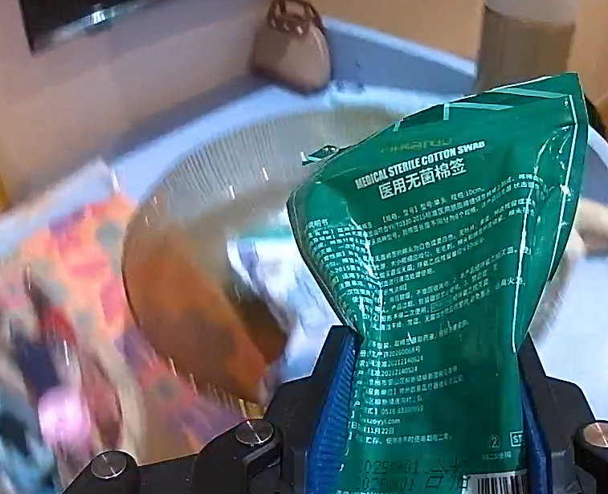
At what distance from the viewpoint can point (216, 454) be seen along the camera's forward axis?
0.257 ft

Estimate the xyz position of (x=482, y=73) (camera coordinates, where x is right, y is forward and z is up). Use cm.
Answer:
(13.1, 34.0, 13.2)

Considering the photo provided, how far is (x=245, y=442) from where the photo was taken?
81mm

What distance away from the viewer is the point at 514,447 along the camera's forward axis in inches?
3.15

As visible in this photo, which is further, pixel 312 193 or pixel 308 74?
pixel 308 74

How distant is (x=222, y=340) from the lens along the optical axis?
12.51 inches

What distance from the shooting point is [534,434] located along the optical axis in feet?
0.24

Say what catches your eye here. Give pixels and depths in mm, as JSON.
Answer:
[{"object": "green cotton swab packet", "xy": [439, 255], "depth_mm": 107}]

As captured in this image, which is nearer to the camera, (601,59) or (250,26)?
(250,26)

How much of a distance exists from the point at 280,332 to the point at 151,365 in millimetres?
91

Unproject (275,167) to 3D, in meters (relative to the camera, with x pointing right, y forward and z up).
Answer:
(-0.025, 0.410, 0.065)

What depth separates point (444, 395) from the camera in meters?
0.10

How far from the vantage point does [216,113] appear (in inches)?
22.02

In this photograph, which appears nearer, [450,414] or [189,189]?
[450,414]

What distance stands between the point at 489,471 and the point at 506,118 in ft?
0.26

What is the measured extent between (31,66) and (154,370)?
33.7 cm

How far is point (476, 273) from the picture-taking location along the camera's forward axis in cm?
10.0

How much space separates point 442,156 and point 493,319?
4.0 cm
